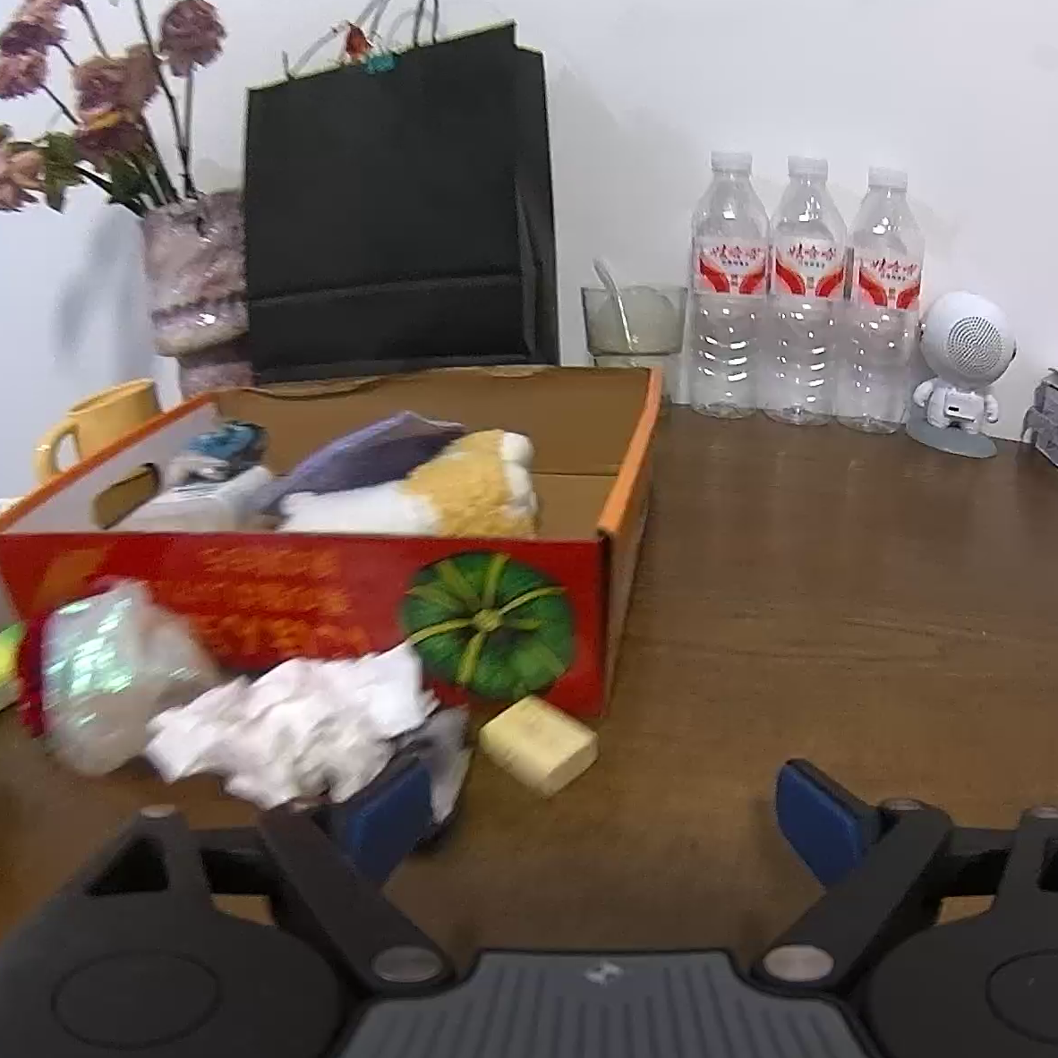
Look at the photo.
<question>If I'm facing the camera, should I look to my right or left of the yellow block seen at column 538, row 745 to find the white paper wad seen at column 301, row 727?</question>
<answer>right</answer>
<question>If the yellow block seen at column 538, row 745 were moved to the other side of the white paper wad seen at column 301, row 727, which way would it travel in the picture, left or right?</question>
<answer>left</answer>
